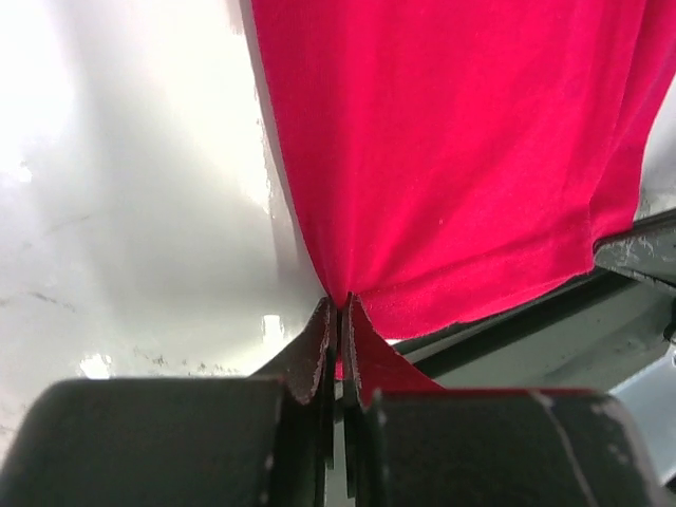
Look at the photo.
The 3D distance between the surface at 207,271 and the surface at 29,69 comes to 6.2 centimetres.
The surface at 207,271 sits 12.2 centimetres from the camera.
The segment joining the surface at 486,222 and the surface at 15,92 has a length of 14.9 centimetres.
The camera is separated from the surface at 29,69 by 8.3 centimetres.
